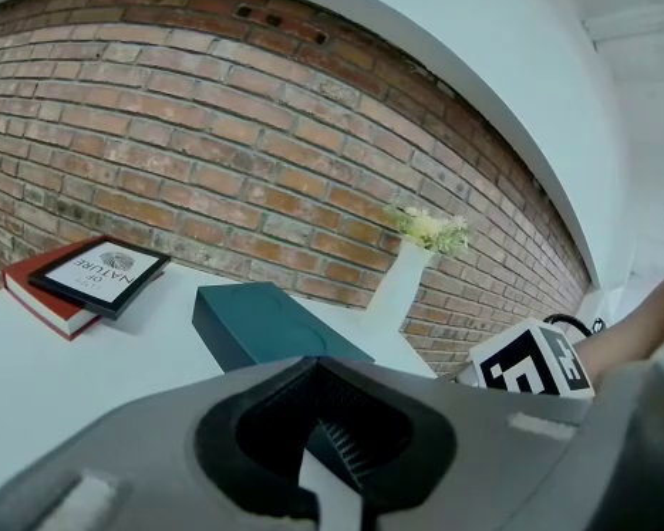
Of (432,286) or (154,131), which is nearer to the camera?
(154,131)

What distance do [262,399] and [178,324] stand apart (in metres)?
0.31

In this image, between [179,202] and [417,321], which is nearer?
[179,202]

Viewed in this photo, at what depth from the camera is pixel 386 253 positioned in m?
0.59

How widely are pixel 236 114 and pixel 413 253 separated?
489 mm

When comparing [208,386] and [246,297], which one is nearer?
[208,386]

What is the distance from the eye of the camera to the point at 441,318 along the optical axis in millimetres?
760

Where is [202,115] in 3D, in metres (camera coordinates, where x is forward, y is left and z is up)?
(0.351, 0.273, 0.322)

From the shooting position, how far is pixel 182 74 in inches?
11.85

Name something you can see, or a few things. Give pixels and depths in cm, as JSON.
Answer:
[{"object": "white vase", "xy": [401, 286], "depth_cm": 47.9}]

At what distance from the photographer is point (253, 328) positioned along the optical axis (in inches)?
10.15

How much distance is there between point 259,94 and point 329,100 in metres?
0.16

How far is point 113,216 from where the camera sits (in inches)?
13.92

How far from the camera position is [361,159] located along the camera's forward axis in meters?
0.49

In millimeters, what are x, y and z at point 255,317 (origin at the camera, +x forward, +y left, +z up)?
(282, 105, -73)

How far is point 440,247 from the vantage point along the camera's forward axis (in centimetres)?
41.8

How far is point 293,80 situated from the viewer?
37.8 centimetres

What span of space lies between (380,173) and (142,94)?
602 millimetres
